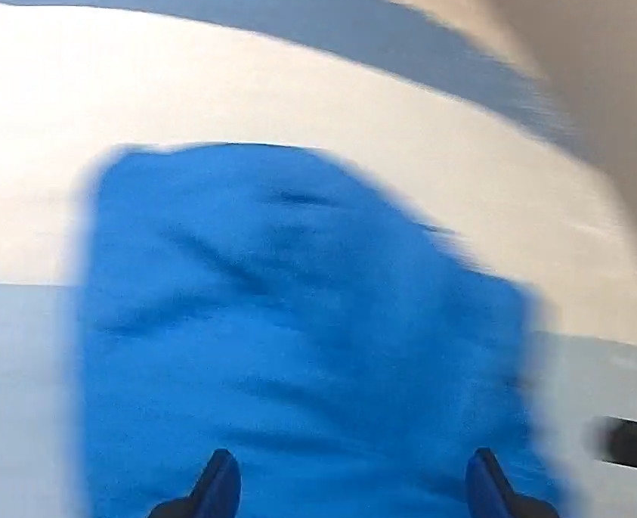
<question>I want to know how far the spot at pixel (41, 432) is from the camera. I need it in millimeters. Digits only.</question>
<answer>191</answer>
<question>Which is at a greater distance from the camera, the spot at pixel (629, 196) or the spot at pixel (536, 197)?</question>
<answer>spot at pixel (629, 196)</answer>
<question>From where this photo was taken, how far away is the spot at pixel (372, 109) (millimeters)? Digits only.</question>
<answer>476</answer>
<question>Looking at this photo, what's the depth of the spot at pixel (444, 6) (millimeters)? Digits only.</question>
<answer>895</answer>
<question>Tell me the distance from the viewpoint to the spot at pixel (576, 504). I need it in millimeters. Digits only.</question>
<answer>286</answer>
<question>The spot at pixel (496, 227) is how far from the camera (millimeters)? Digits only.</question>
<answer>442</answer>
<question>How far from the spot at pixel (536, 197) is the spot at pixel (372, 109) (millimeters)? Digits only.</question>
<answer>226</answer>
